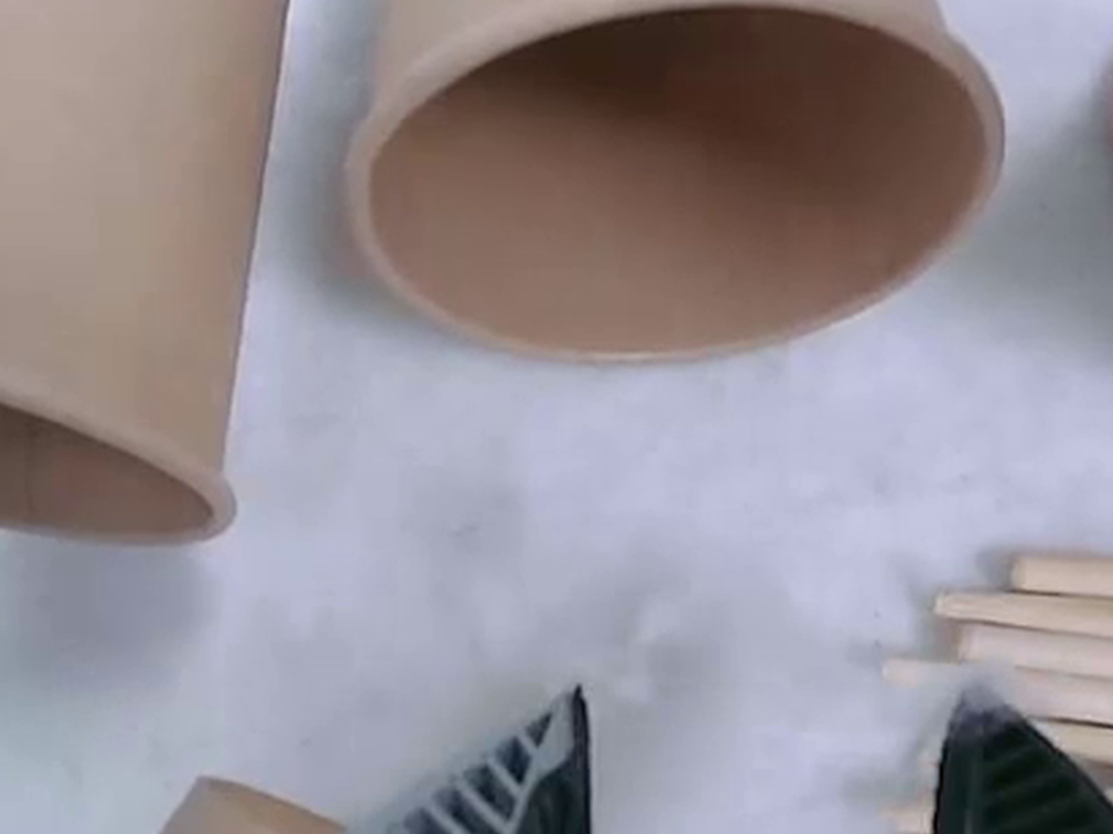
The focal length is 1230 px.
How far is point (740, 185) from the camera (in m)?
0.164
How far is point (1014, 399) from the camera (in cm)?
15.8
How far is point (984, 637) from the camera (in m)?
0.151
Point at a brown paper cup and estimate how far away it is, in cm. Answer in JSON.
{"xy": [686, 117], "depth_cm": 16.9}
